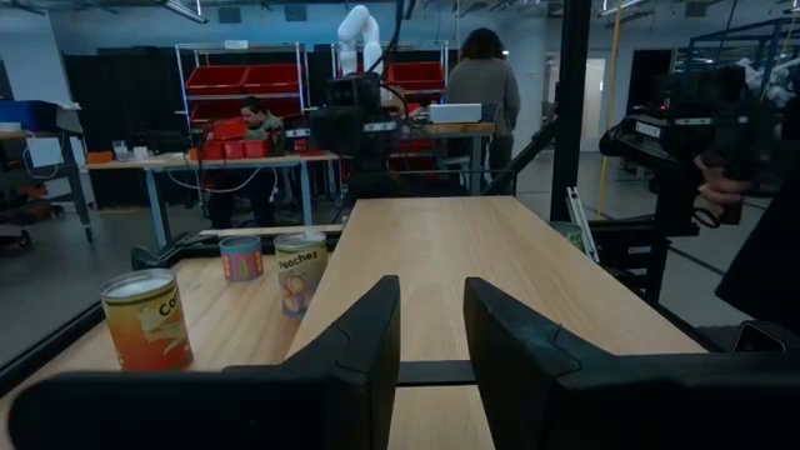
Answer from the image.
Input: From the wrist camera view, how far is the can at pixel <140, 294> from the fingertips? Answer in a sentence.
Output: Distance is 0.384 meters.
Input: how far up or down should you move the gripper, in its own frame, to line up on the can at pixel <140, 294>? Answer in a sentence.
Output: Shift 0.135 meters down.
